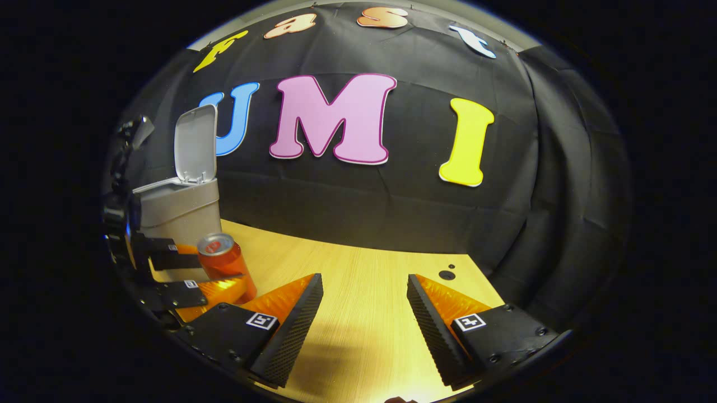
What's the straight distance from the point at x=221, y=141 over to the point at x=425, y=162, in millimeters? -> 683
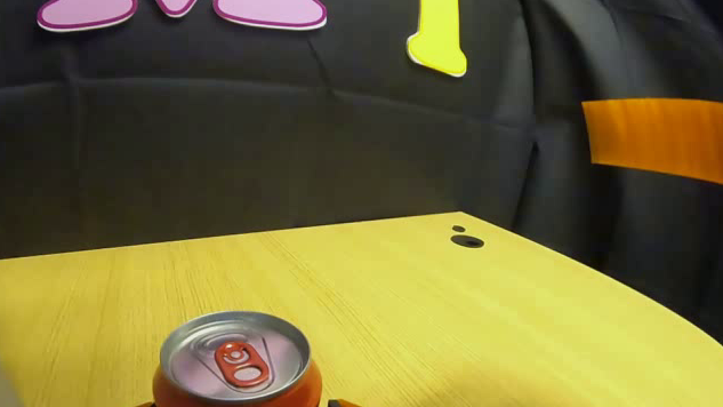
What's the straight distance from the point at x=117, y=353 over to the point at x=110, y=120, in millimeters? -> 305
